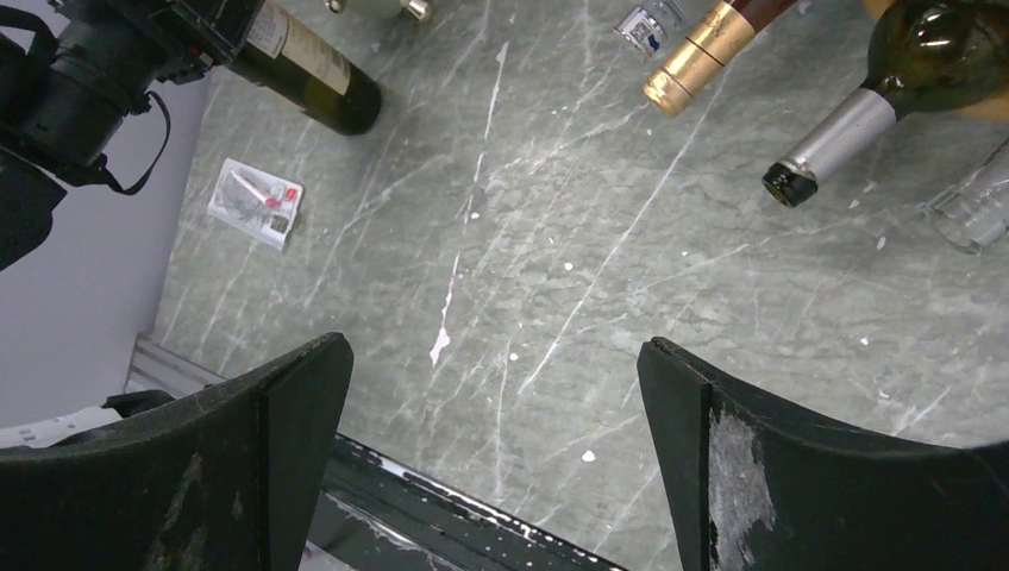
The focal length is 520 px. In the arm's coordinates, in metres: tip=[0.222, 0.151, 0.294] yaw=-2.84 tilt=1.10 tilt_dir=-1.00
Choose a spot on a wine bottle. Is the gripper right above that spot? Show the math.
Wine bottle: pixel (674, 94)
Going straight down, the gripper lands at: (681, 361)
Offset right in the picture ≈ 0.029 m
Offset up in the picture ≈ 0.147 m
Picture right, in the arm's axes = (cos(yaw), sin(yaw)) = (cos(-2.84), sin(-2.84)) = (-0.955, -0.297)
Picture up, in the arm's axes = (-sin(yaw), cos(yaw)) = (0.297, -0.955)
Move = offset right × picture right + offset up × picture up = 0.029 × (-0.955, -0.297) + 0.147 × (0.297, -0.955) = (0.016, -0.149) m
New position = tip + move = (0.222, 0.151) + (0.016, -0.149) = (0.238, 0.002) m
Length of the move = √(0.016² + (-0.149)²) = 0.150 m
Lined up (within 0.02 m)? 0.150 ≥ 0.02, so no
